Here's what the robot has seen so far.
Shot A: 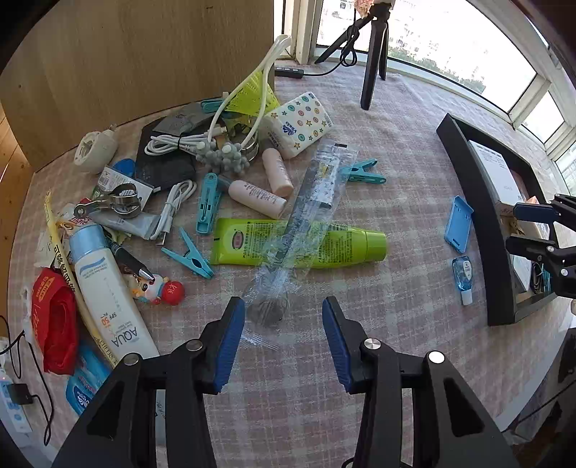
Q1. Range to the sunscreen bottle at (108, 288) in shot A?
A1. around 14.2 cm

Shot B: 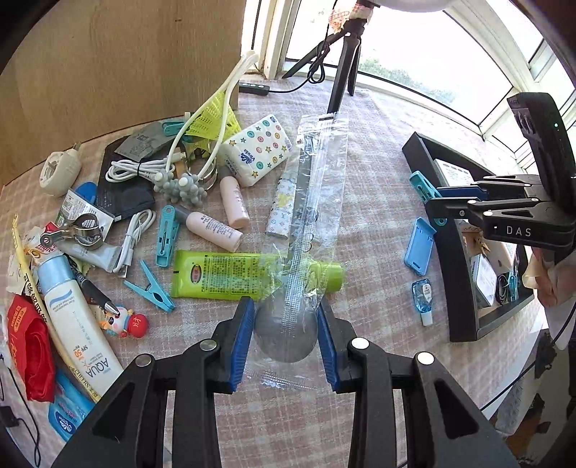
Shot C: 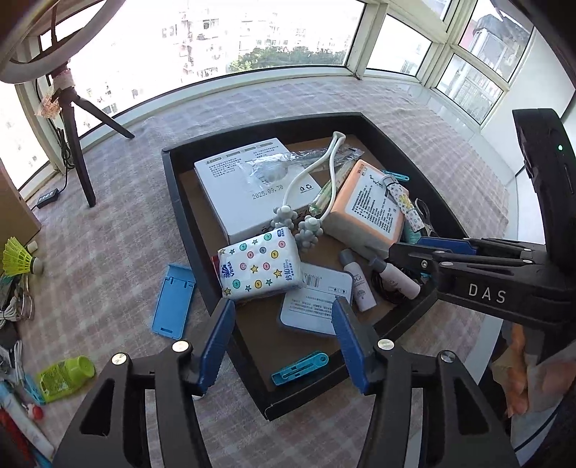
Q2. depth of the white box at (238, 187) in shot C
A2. around 23.0 cm

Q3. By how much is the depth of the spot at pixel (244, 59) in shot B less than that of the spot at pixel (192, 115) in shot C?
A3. 14.3 cm

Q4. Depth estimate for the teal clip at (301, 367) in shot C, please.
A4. around 17.5 cm

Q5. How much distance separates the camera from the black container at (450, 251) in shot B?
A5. around 23.2 cm

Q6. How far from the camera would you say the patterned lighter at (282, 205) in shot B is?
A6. around 21.9 cm

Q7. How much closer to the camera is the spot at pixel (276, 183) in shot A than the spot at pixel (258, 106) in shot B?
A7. 9.4 cm

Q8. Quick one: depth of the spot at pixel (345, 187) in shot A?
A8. around 21.7 cm

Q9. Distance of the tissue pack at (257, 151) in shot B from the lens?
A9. around 20.8 cm

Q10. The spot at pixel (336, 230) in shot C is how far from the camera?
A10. around 23.9 cm

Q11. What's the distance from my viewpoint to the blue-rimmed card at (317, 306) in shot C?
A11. around 19.8 cm

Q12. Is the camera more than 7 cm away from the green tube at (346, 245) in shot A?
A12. yes

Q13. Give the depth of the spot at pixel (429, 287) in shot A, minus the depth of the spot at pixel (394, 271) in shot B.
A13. -4.0 cm

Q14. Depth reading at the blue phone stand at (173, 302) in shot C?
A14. around 19.9 cm

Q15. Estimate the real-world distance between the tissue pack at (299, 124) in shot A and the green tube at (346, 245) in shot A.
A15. around 13.1 cm

